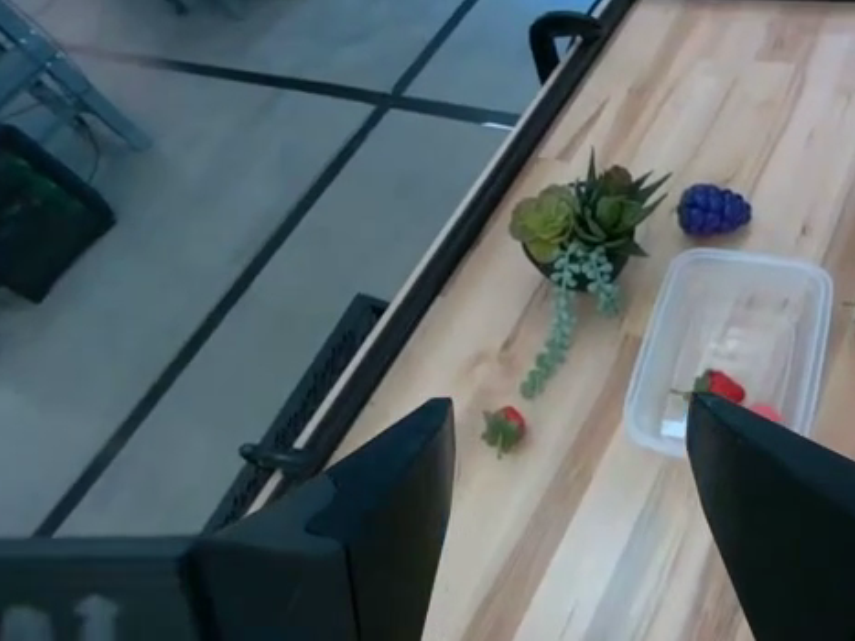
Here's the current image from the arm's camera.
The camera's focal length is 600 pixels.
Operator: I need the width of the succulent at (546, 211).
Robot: 5.9 cm
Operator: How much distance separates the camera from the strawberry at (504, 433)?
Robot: I'd say 47.8 cm.
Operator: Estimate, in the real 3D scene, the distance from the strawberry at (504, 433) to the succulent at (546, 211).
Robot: 19.1 cm
